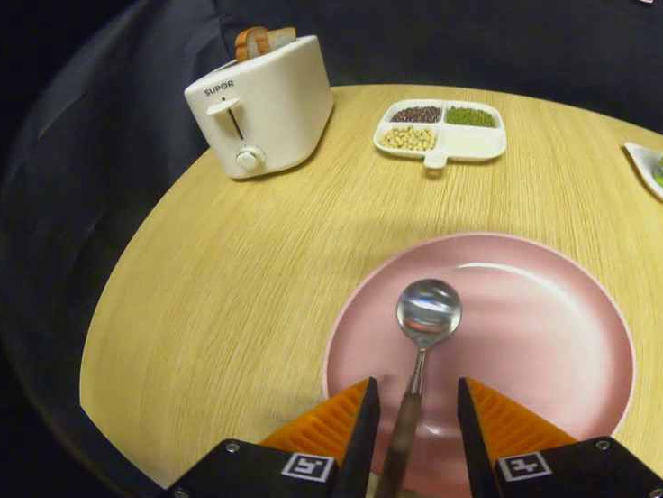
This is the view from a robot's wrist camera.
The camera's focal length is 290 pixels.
range to the pink plate at x=548, y=334: 5.9 in
farther object (the point at x=473, y=60 | the point at x=577, y=224): the point at x=473, y=60
camera depth of the point at x=597, y=284: 5.4 in
the pink plate at x=548, y=334 / the point at x=346, y=439 distance: 6.1 in
distance camera to the point at x=574, y=374: 4.9 in
